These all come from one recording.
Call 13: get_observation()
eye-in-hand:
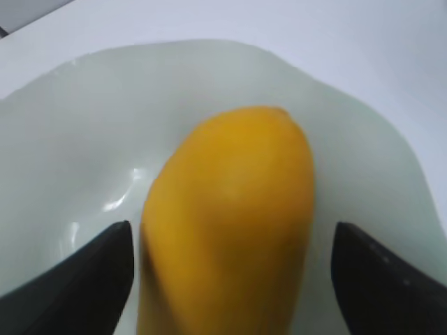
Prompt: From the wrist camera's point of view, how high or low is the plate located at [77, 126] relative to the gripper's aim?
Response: Up 0.030 metres

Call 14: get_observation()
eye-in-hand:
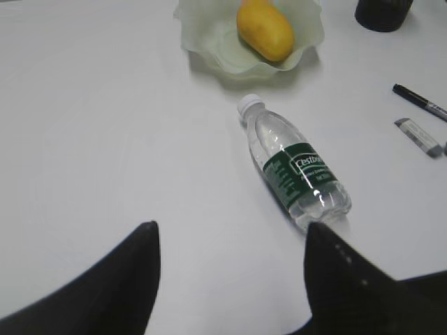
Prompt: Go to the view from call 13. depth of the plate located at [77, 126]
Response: Around 0.152 metres

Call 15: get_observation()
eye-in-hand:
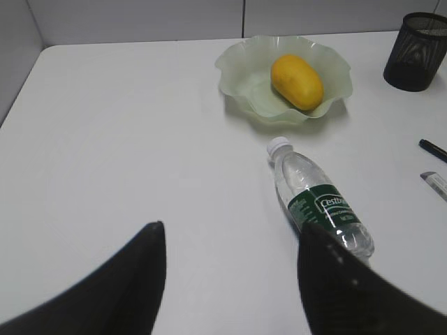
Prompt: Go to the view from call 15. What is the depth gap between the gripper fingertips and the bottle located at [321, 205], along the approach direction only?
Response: Around 0.219 metres

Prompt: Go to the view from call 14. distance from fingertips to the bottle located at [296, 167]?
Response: Around 0.241 metres

